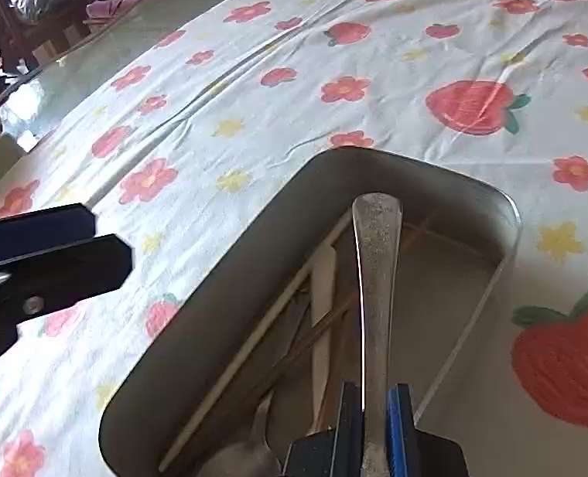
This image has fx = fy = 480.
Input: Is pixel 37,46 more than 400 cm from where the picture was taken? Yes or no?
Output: No
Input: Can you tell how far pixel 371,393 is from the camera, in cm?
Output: 11.3 cm
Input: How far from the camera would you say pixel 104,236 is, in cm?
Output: 14.5 cm
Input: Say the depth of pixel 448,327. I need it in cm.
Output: 23.5 cm
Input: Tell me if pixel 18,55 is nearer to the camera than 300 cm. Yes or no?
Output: Yes
